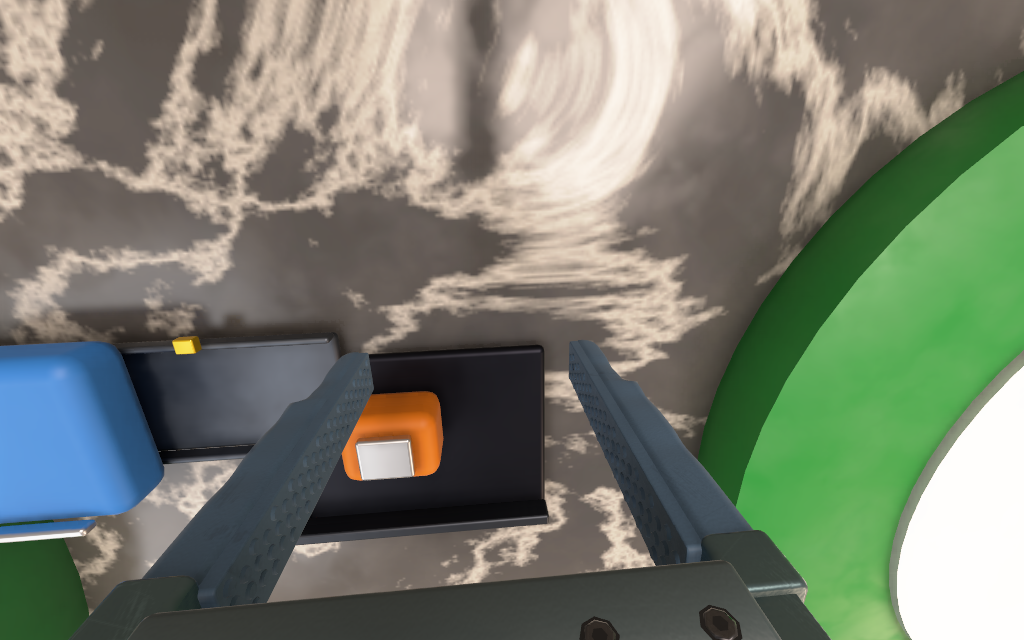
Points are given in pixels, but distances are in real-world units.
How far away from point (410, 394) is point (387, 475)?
44mm

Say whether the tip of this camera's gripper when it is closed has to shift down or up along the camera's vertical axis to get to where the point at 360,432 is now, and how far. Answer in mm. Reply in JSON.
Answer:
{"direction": "down", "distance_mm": 39}

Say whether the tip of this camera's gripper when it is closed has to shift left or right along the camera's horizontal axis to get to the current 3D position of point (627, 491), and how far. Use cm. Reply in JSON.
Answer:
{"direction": "right", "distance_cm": 4.6}

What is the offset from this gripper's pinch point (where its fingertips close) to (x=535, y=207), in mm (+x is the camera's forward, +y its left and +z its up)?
(54, -30, 80)

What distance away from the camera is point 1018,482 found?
0.746ft

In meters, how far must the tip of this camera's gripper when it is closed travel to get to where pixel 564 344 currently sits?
0.096

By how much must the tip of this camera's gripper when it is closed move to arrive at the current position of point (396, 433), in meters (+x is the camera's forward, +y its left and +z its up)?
(0.042, 0.043, -0.040)

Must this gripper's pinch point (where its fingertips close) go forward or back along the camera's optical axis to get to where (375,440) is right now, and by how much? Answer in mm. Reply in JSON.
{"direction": "forward", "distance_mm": 37}

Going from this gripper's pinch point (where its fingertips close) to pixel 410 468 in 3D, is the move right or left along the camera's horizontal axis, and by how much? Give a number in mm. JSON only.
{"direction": "left", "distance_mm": 36}

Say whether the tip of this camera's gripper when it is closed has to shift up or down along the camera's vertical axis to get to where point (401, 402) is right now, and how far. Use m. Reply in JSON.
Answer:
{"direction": "down", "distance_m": 0.027}

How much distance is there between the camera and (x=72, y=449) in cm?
18.9

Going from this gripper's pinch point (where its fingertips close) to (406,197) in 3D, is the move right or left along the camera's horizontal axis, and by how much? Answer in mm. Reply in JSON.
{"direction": "left", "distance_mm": 39}

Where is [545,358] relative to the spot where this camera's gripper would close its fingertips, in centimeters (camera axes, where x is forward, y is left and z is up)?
(8.4, -3.8, -0.5)

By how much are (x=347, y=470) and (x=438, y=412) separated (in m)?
0.056

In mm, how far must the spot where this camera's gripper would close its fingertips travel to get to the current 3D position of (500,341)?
79

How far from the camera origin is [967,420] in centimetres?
21.4

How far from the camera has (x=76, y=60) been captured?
7.21 inches

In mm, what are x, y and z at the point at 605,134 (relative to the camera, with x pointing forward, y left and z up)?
(211, -49, 97)

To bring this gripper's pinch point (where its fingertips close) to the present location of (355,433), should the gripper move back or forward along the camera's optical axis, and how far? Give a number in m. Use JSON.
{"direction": "forward", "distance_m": 0.040}

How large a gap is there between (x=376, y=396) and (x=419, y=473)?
0.049 m
